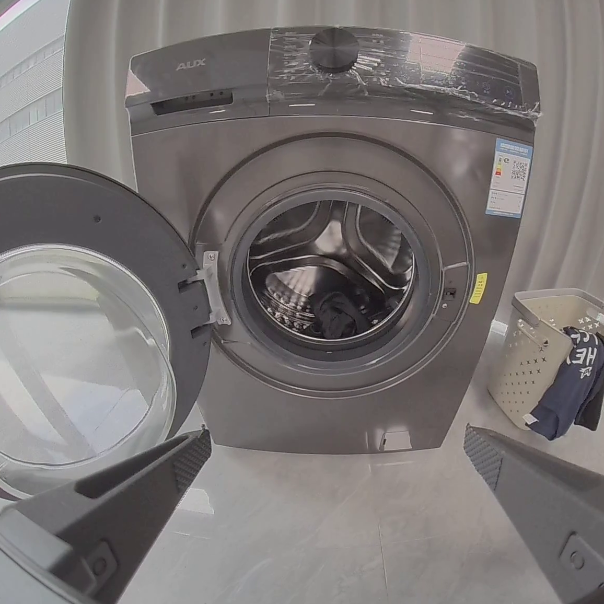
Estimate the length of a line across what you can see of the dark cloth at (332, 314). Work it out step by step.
Physical span ≈ 9.8 cm
Opposite edges: (316, 320), (358, 307)
Apparent span = √((358 − 316)² + (320 − 307)²) = 44 px
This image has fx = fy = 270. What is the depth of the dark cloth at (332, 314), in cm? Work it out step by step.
Depth = focal length × physical span / apparent span = 270 × 9.8 / 44 = 60.1 cm
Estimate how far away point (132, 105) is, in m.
0.270
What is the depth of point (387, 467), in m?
0.603
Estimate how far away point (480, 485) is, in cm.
53.5
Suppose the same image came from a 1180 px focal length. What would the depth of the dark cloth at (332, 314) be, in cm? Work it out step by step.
Depth = focal length × physical span / apparent span = 1180 × 9.8 / 44 = 262.8 cm
